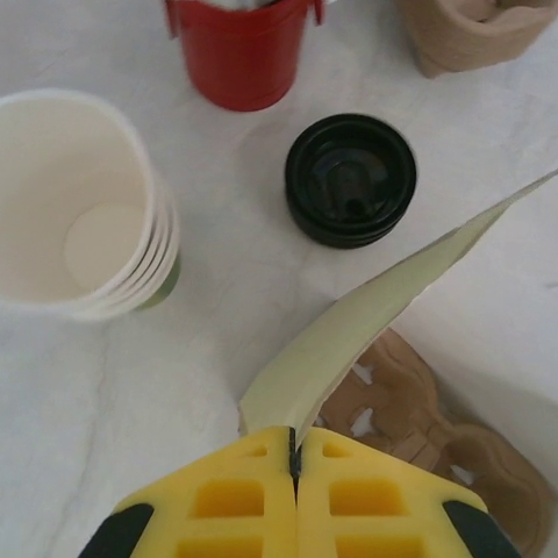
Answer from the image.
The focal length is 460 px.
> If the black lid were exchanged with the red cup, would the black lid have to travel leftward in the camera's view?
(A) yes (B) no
A
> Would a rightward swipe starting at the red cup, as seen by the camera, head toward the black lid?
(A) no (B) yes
B
